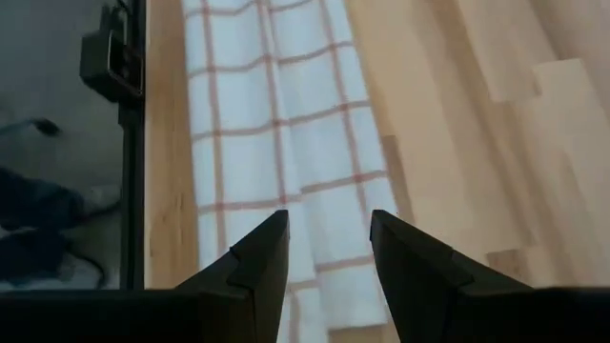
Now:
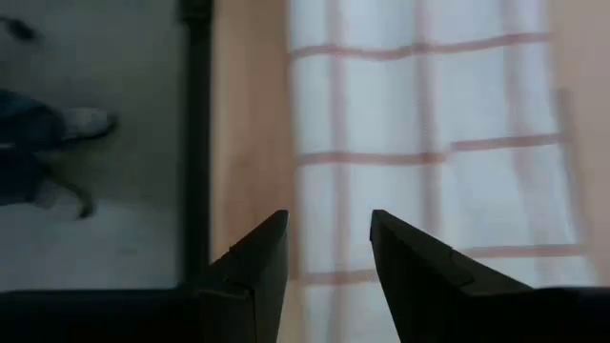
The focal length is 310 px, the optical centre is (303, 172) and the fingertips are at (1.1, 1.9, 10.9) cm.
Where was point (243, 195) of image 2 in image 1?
[164, 245]
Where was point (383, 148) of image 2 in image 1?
[252, 196]
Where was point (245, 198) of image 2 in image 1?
[166, 247]
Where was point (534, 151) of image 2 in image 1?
[369, 184]
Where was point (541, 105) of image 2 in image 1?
[372, 147]
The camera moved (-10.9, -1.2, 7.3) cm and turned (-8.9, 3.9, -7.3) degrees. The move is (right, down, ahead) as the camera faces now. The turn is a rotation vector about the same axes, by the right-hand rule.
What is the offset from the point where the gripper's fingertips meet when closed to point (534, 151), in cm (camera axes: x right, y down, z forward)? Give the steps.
Match in image 1: (369, 184)
Lens distortion: small
With the camera's turn undone = (369, 184) rotated by (8.9, -3.9, 7.3) degrees = (348, 143)
Parallax in x = 348 − 534 = -186 px
Pixels from centre = 348 − 303 = 45 px
Depth = (focal length × move right − pixels from centre × move ahead) / parallax = (310 × (-10.9) − 45 × 7.3) / (-186) = (-3379 − 328.5) / (-186) = -3707.5 / (-186) = 19.9 cm
Right of the camera ≈ 15.0 cm
Down from the camera ≈ -1.4 cm
From the fingertips = (right, down, depth) − fingertips = (15.0, -1.4, 19.9) − (1.1, 1.9, 10.9) = (13.9, -3.3, 9.0) cm
Between the fingers? no
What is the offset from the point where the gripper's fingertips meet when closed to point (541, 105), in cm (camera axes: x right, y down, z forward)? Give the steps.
Match in image 1: (372, 147)
Lens distortion: small
With the camera's turn undone = (372, 147) rotated by (8.9, -3.9, 7.3) degrees = (357, 106)
Parallax in x = 357 − 541 = -184 px
Pixels from centre = 357 − 303 = 54 px
Depth = (focal length × move right − pixels from centre × move ahead) / parallax = (310 × (-10.9) − 54 × 7.3) / (-184) = (-3379 − 394.2) / (-184) = -3773.2 / (-184) = 20.5 cm
Right of the camera ≈ 16.0 cm
Down from the camera ≈ -4.5 cm
From the fingertips = (right, down, depth) − fingertips = (16.0, -4.5, 20.5) − (1.1, 1.9, 10.9) = (14.9, -6.4, 9.6) cm
Between the fingers? no
